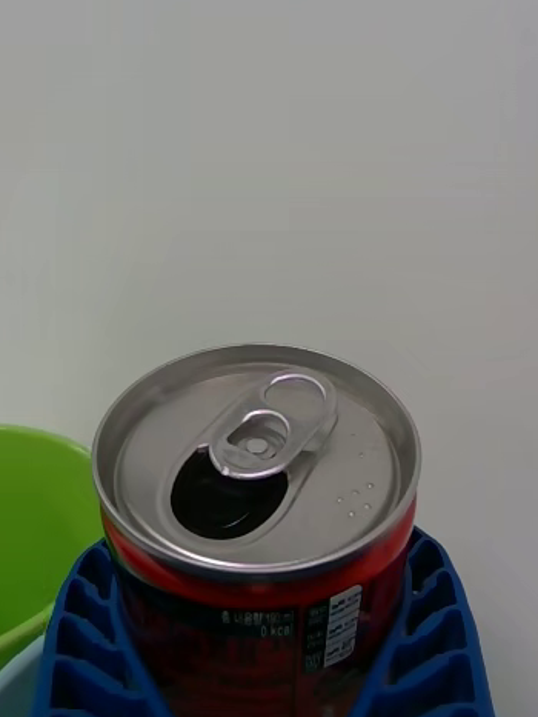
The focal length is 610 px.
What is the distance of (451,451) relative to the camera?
27.1 cm

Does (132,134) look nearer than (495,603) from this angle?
No

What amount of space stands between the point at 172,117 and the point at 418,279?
0.155 metres

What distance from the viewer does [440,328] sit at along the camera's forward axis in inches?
10.35

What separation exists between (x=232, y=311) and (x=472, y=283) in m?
0.124

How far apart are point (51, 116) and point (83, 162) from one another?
3.8cm

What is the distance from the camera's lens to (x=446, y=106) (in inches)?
9.52

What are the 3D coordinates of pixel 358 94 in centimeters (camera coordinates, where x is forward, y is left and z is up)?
(25.7, -3.9, 11.4)

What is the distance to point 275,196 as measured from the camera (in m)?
0.289

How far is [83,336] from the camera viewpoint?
0.396 metres

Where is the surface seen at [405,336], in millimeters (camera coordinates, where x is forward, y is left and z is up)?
(271, -61, 10)

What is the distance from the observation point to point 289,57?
0.882ft

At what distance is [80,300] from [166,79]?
152 millimetres

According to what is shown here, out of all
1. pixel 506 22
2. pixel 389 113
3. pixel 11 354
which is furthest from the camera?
pixel 11 354

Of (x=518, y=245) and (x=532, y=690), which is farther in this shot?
(x=532, y=690)

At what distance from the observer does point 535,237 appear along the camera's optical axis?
23.6cm

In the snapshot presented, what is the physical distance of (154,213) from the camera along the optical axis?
33.5 centimetres
